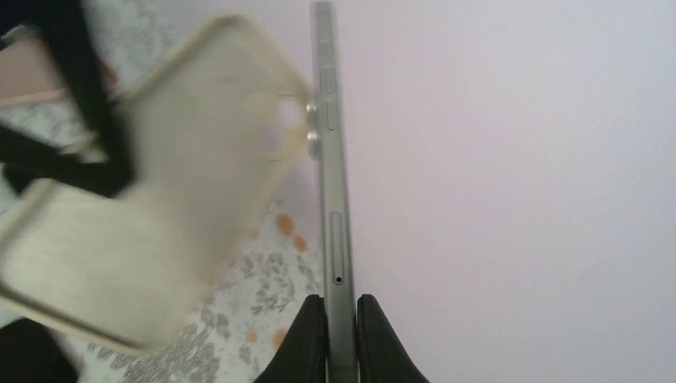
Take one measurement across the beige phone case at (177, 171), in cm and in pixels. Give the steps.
Actual size ≈ 15.9 cm
Opposite edges: (48, 326), (277, 53)
Size in pixels = √((277 - 48)² + (326 - 53)²) = 356 px
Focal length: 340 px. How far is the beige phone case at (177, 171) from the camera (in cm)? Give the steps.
Distance from the camera = focal length · actual size / size in pixels = 340 · 15.9 / 356 = 15.2 cm
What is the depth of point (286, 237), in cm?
54.5
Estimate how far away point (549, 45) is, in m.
0.36
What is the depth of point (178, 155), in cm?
15.8
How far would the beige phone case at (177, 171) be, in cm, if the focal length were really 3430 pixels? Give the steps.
Distance from the camera = focal length · actual size / size in pixels = 3430 · 15.9 / 356 = 153.2 cm
